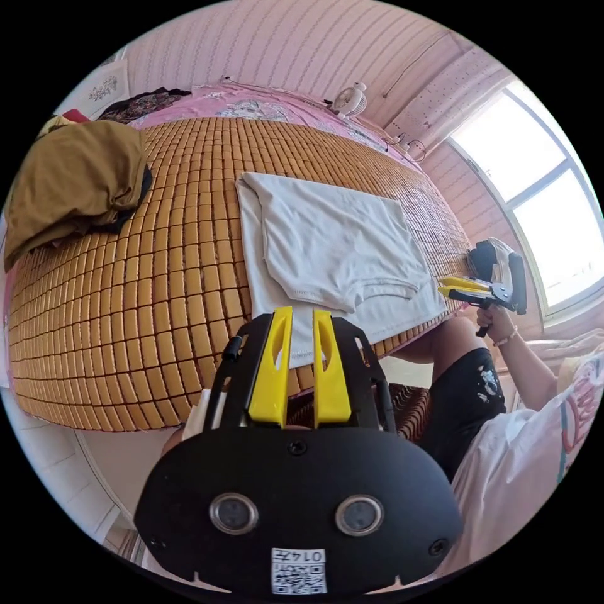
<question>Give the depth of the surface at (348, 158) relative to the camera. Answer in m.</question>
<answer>0.508</answer>
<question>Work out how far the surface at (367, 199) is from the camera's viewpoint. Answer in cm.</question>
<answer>43.6</answer>
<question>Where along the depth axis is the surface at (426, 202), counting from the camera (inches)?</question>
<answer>26.5</answer>
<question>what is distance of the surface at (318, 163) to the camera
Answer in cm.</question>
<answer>42.4</answer>
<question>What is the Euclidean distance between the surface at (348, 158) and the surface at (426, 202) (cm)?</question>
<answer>48.5</answer>
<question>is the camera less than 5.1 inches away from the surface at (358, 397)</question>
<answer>Yes</answer>
